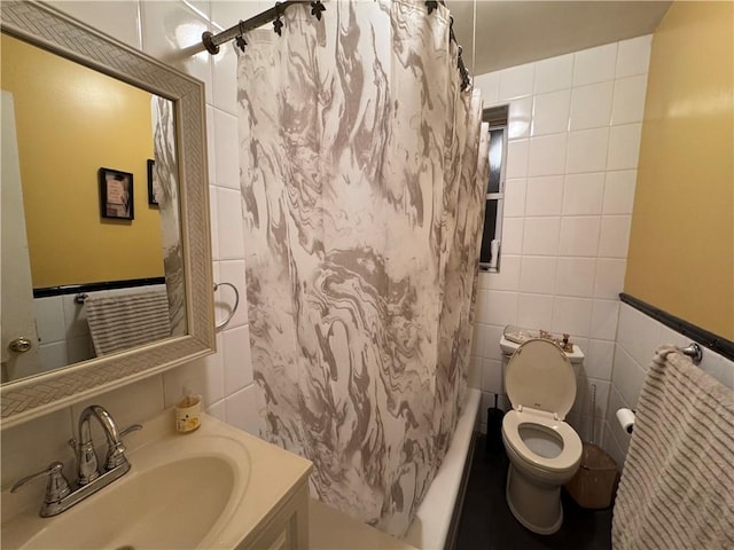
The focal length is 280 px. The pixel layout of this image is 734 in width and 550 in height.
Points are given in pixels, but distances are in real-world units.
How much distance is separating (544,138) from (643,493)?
1.78m

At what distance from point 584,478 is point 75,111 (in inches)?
95.6

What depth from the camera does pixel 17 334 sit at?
0.55 meters

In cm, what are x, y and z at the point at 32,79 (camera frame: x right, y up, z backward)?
(-65, 38, -56)

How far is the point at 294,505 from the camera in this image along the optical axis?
0.67m

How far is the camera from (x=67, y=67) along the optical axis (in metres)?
0.59

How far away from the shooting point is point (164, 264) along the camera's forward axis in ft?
2.57

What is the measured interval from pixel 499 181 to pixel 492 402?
5.14ft

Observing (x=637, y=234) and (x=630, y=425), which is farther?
(x=637, y=234)

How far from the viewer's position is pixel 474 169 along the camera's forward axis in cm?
136

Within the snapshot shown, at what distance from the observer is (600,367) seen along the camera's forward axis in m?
1.74

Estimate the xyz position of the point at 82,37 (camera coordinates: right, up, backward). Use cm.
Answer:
(-59, 49, -59)

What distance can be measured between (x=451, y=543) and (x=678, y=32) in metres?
2.41

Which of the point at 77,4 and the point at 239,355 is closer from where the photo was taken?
the point at 77,4

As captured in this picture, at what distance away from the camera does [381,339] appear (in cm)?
74

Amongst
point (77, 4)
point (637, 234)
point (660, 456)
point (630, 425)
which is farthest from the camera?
point (637, 234)

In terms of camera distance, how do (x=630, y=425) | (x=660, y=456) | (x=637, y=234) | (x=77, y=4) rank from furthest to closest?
(x=637, y=234) > (x=630, y=425) > (x=660, y=456) > (x=77, y=4)

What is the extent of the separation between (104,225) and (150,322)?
0.26 metres

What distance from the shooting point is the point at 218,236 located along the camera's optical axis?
0.92 metres

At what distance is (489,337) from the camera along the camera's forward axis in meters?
2.00

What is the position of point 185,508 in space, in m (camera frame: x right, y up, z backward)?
(-0.44, -0.57, -0.69)

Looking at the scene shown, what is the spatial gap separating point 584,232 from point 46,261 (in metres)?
2.28

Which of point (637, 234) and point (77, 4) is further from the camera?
point (637, 234)
